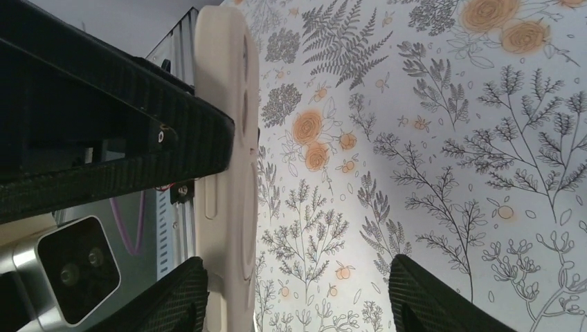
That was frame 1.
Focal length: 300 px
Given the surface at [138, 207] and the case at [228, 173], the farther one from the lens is the surface at [138, 207].
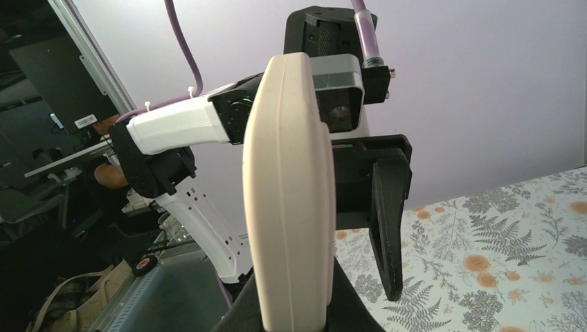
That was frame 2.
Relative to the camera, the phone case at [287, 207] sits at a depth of 5.5 cm.
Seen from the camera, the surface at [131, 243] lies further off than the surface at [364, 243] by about 91.5 cm.
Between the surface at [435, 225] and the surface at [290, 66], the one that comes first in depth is the surface at [290, 66].
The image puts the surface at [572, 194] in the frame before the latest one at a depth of 18.9 cm.
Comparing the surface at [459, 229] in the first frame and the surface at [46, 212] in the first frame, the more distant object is the surface at [459, 229] in the first frame.
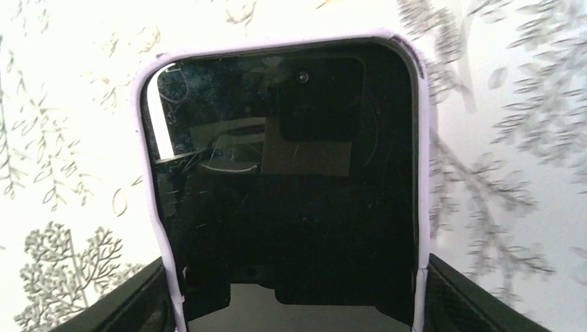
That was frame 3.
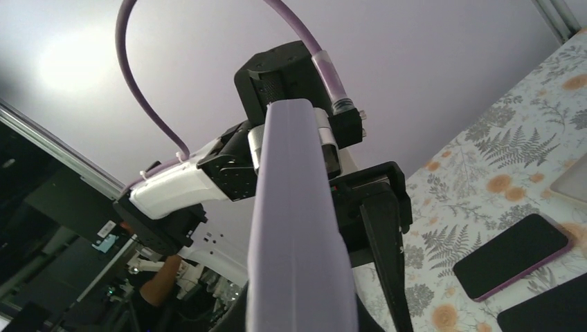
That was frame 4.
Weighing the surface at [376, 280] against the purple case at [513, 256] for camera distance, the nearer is the purple case at [513, 256].
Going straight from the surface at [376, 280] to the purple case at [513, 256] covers 25.4 cm.
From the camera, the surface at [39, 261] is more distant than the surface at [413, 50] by 254.7 cm.
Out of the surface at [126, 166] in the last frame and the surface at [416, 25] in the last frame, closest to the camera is the surface at [416, 25] in the last frame.
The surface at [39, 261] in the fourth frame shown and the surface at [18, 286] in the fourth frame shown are 27.1 cm apart.
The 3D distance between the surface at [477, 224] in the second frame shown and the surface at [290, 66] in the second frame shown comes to 68.3 cm.
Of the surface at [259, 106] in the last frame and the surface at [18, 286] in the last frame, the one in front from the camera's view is the surface at [259, 106] in the last frame.
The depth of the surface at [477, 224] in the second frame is 62.1 cm.
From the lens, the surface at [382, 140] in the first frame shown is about 27.8 cm away.
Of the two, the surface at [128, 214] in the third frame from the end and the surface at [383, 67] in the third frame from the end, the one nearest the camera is the surface at [383, 67] in the third frame from the end.
